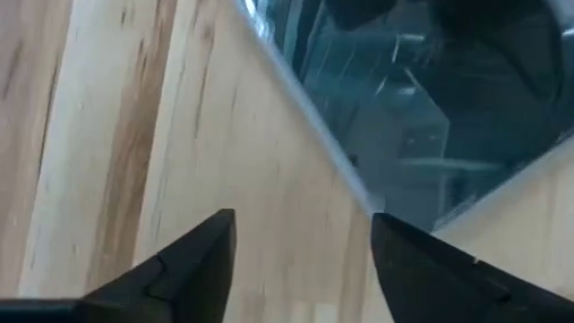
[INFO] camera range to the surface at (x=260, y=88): 6 inches.
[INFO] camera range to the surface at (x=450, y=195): 6 inches.
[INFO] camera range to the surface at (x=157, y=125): 6 inches.
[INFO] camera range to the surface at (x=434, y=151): 6 inches.
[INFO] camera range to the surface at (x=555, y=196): 6 inches.
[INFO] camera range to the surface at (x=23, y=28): 6 inches.
